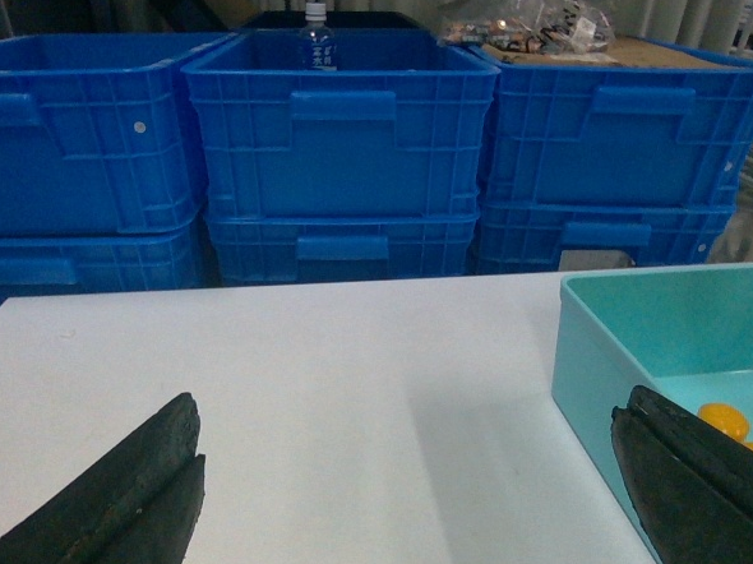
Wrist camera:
Is the gap between the fingertips and the shallow light turquoise plastic box near x=675, y=331 smaller than 0.5 meters? Return a boolean. -> True
